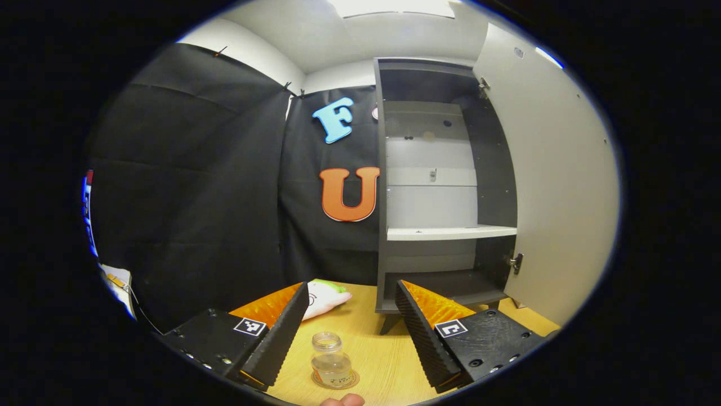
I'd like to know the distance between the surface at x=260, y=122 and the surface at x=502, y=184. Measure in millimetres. 1095
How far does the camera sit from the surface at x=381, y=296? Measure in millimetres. 355
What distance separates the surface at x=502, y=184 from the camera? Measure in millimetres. 387
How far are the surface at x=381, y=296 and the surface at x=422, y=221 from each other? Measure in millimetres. 350
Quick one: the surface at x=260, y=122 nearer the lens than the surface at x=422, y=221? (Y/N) N
